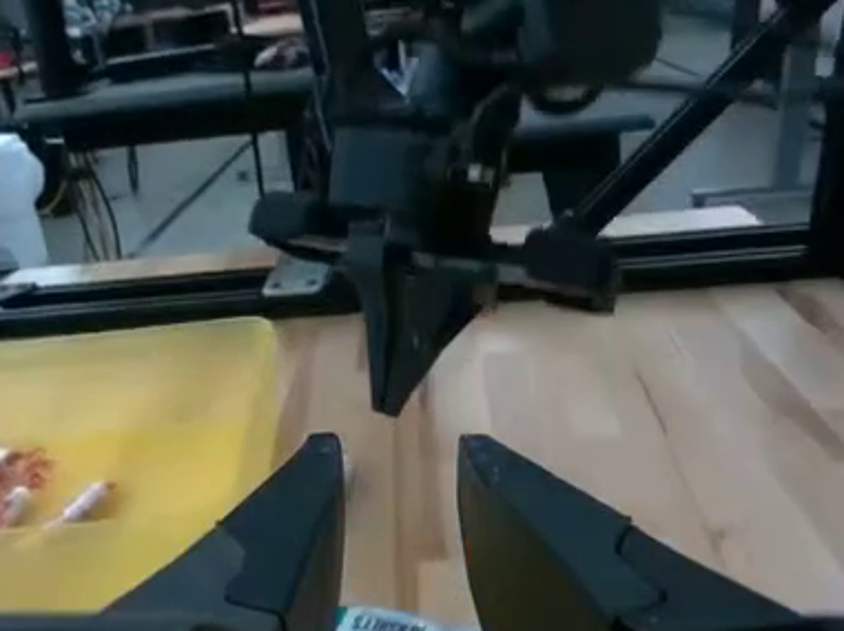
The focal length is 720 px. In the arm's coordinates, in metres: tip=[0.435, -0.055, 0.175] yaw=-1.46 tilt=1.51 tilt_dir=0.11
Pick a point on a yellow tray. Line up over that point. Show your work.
Yellow tray: pixel (145, 401)
Where the gripper would land: below the image
Offset right in the image ≈ -0.151 m
Offset up in the image ≈ 0.325 m
Image right, in the arm's axes = (cos(yaw), sin(yaw)) = (cos(-1.46), sin(-1.46)) = (0.111, -0.994)
Image up, in the arm's axes = (-sin(yaw), cos(yaw)) = (0.994, 0.111)
Move = offset right × image right + offset up × image up = -0.151 × (0.111, -0.994) + 0.325 × (0.994, 0.111) = (0.306, 0.186) m
Goal = tip + move = (0.435, -0.055) + (0.306, 0.186) = (0.741, 0.131) m
Distance to move = √(0.306² + 0.186²) = 0.358 m
Already lined up (within 0.02 m)? 0.358 ≥ 0.02, so no
